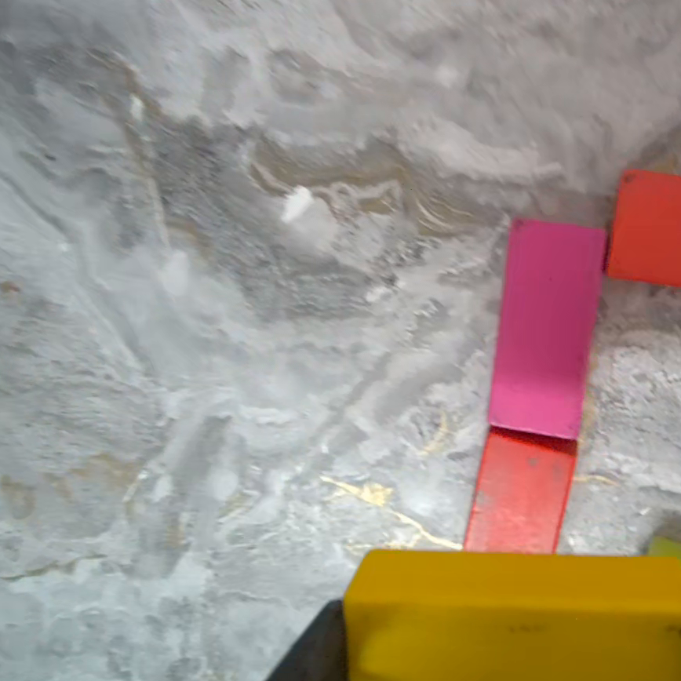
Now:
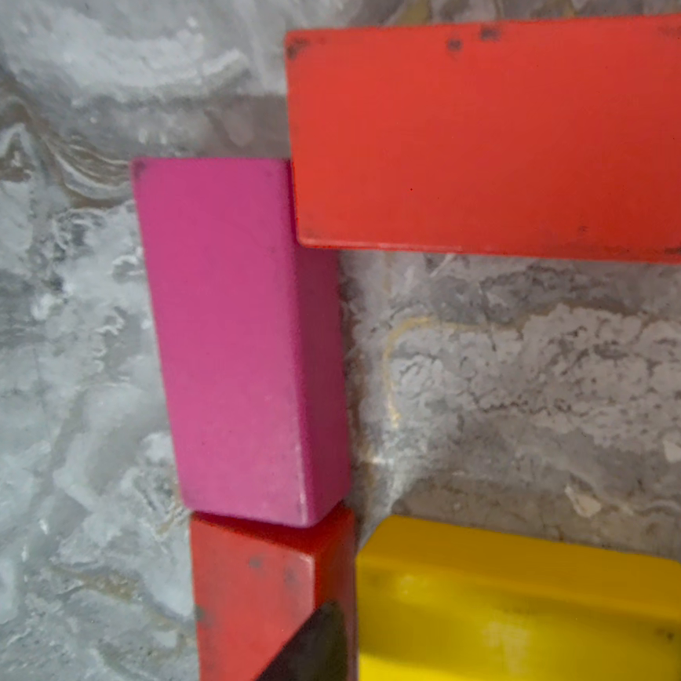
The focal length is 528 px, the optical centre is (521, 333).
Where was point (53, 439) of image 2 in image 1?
[354, 384]
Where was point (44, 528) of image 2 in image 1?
[324, 448]
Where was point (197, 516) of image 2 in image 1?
[494, 431]
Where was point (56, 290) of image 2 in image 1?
[389, 284]
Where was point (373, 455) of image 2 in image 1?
[592, 405]
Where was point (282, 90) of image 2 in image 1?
[580, 189]
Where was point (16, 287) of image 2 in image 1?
[358, 279]
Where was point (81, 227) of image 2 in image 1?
[422, 247]
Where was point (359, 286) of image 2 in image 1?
[605, 302]
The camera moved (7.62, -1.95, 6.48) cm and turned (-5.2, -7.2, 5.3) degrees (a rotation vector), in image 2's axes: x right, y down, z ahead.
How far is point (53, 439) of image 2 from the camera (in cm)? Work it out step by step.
Match in image 1: (354, 384)
Lens distortion: small
Without the rotation = (354, 384) rotated by (5.2, 7.2, -5.3) degrees = (428, 347)
Shift in x = 428 − 53 = 375 px
Pixels from centre = 428 − 521 = -93 px
Depth = (focal length × move right − pixels from centre × move ahead) / shift = (528 × 7.62 − (-93) × 6.48) / 375 = (4023.36 − (-602.64)) / 375 = 4626 / 375 = 12.3 cm
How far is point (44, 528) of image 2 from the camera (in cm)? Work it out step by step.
Match in image 1: (324, 448)
Lens distortion: small, but non-square pixels can throw off triangulation
Depth by eye ≈ 13.1 cm
